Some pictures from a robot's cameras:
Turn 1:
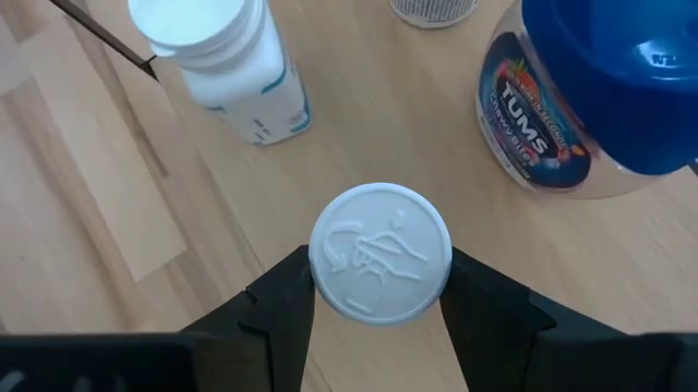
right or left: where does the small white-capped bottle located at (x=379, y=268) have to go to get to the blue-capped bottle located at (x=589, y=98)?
right

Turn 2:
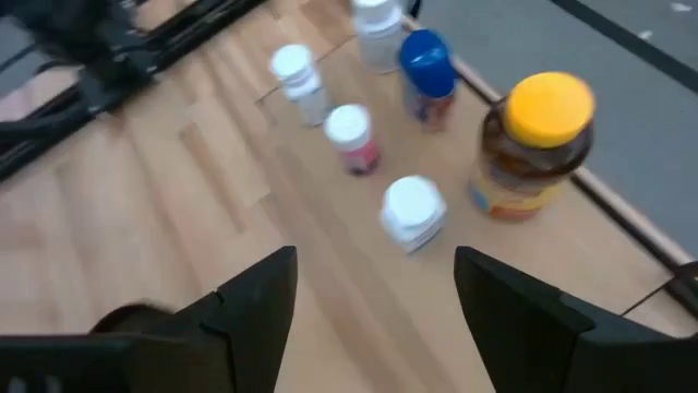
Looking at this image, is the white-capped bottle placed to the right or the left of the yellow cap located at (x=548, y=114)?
left

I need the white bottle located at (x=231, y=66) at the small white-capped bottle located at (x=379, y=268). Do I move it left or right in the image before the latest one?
right

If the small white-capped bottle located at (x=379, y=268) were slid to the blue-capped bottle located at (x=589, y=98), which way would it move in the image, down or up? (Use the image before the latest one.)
up

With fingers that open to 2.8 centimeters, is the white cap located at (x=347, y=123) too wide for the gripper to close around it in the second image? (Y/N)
Y

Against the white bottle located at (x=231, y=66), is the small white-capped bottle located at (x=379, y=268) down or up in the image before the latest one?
down

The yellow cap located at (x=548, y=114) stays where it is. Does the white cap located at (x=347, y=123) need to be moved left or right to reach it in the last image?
right

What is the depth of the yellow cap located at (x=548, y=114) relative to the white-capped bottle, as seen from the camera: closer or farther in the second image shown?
closer

